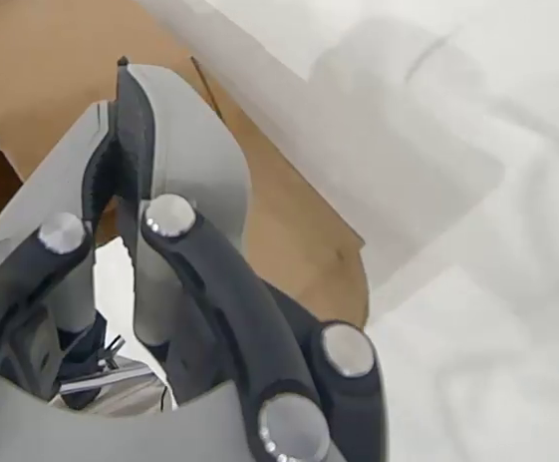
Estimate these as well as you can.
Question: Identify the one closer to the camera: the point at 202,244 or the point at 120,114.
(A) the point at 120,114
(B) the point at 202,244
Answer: B

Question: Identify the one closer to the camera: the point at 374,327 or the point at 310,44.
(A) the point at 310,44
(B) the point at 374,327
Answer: A

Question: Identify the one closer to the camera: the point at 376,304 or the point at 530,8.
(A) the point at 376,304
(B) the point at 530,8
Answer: B

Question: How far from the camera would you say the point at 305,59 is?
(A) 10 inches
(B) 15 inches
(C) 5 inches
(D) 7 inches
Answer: D

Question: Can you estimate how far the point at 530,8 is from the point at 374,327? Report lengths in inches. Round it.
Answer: 5 inches

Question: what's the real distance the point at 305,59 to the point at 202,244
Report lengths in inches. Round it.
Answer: 4 inches

